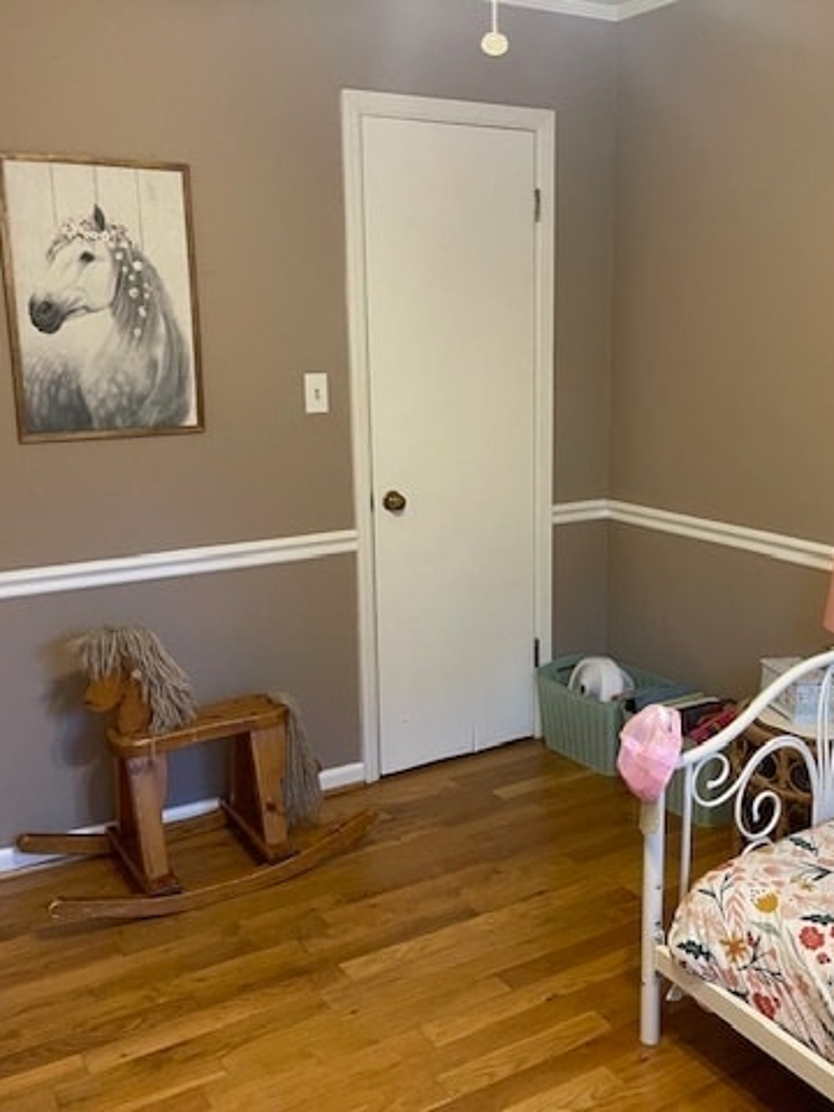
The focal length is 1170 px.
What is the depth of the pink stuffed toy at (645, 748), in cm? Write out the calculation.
Endpoints: (656, 704), (644, 803)
Real size: about 19.2 cm
Size in pixels = sqrt((656 - 644)^2 + (803 - 704)^2) = 100 px
Distance from the camera = focal length * real size / size in pixels = 1170 * 19.2 / 100 = 224.6 cm
